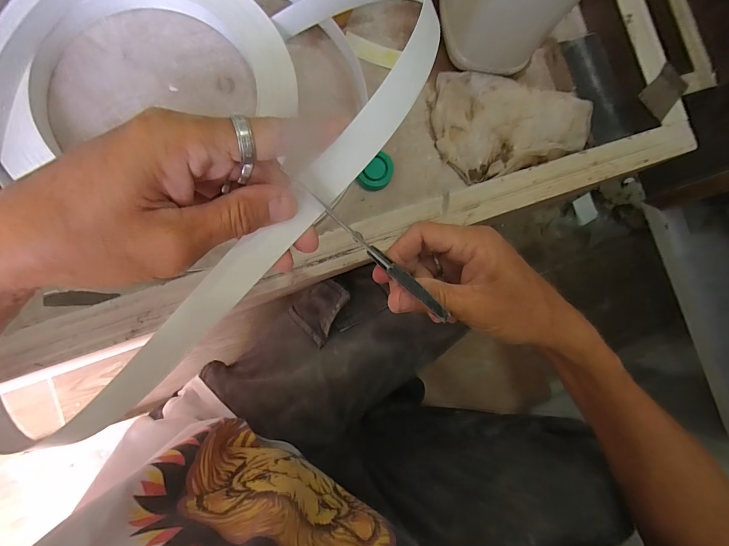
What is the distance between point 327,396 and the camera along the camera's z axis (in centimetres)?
36.6

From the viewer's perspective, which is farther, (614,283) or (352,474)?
(614,283)

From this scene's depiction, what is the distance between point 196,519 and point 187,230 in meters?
0.205

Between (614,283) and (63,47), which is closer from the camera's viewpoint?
(63,47)

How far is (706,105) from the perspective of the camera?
68.1cm

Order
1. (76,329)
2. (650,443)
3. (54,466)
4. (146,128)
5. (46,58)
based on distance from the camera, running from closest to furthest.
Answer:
1. (146,128)
2. (650,443)
3. (76,329)
4. (46,58)
5. (54,466)

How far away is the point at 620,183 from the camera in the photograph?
0.840 metres

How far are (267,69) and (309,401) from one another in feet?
1.091

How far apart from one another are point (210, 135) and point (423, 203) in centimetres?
22.6

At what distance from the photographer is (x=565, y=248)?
0.795 metres

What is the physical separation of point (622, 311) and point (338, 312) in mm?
745

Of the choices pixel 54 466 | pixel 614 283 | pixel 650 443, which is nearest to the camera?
pixel 650 443

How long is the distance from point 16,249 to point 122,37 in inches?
12.73

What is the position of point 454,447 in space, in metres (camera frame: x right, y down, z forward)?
(0.100, 0.194, 0.391)

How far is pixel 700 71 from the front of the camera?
0.656 m

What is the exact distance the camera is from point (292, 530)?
0.802 ft

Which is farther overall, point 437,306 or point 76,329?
point 76,329

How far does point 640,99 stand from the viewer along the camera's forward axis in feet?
1.281

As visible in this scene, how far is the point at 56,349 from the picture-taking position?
272 millimetres

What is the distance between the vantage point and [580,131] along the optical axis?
392mm

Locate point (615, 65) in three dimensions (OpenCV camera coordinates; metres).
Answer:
(0.288, -0.239, 0.403)

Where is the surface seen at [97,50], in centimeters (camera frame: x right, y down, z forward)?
(-25.7, -21.5, 33.8)

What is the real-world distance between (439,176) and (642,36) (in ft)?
0.911
